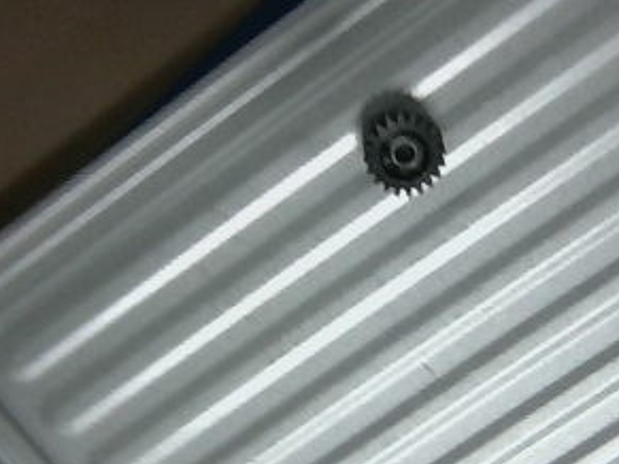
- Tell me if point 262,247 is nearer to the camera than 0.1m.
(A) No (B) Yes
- A
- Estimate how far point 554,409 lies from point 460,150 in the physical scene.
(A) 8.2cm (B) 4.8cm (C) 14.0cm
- A
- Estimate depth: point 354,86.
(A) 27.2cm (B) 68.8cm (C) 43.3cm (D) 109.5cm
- A
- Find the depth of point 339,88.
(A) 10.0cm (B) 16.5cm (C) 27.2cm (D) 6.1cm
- C
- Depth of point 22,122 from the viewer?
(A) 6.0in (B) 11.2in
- B
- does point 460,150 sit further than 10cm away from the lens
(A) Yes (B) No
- A
